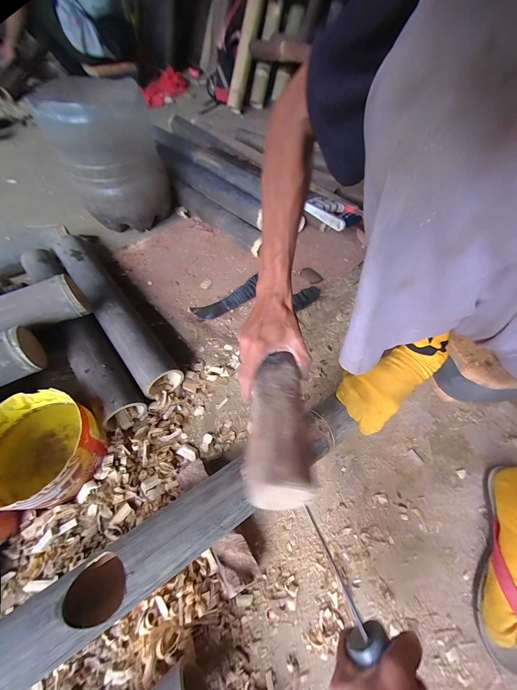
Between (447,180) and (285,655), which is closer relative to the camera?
(447,180)

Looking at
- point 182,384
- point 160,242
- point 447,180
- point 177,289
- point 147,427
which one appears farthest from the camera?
point 160,242

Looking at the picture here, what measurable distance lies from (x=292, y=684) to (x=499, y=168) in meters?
0.518

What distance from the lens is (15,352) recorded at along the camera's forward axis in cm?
37.9

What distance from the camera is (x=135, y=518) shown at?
370 millimetres

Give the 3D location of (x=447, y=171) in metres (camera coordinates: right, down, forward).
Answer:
(0.100, -0.092, 0.135)

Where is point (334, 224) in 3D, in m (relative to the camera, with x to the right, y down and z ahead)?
(0.185, -0.295, 0.622)

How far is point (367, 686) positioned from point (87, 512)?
1.254 ft

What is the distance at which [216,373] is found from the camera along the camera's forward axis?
49.9cm

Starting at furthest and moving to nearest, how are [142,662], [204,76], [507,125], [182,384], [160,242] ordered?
1. [204,76]
2. [160,242]
3. [182,384]
4. [142,662]
5. [507,125]

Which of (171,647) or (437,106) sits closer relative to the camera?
(437,106)

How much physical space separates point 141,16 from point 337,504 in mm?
1791

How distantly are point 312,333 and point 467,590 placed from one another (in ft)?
1.469

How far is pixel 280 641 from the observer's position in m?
0.312

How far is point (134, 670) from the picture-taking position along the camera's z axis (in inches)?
11.43

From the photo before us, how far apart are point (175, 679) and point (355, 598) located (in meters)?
0.226

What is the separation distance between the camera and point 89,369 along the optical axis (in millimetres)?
433

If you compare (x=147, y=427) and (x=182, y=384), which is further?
(x=182, y=384)

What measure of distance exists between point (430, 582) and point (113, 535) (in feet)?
1.450

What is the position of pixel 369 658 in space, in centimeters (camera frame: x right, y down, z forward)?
(9.6, 27.2, 22.1)

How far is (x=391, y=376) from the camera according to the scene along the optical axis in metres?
0.386

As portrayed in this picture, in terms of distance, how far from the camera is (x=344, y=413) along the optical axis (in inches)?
15.41

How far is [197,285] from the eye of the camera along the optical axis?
0.624 meters
